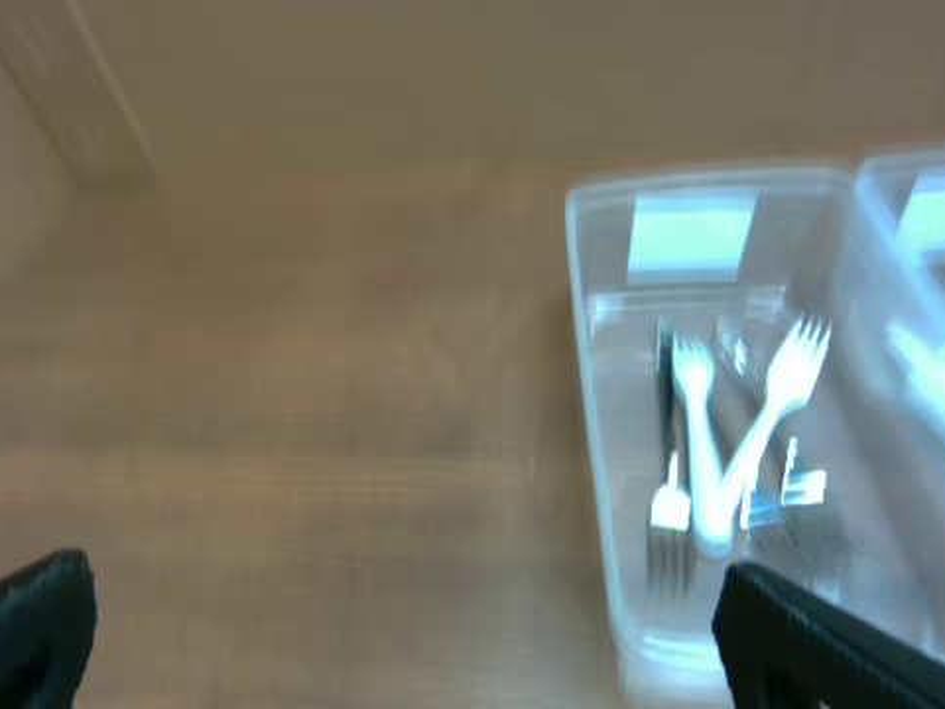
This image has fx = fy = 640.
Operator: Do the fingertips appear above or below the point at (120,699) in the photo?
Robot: Above.
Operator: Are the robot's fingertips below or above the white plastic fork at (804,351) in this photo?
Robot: Below.
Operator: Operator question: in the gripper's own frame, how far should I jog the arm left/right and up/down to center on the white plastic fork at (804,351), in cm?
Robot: 27.5 centimeters to the right; 12.1 centimeters down.
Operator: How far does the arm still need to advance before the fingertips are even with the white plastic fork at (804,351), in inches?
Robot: 13.0 inches.
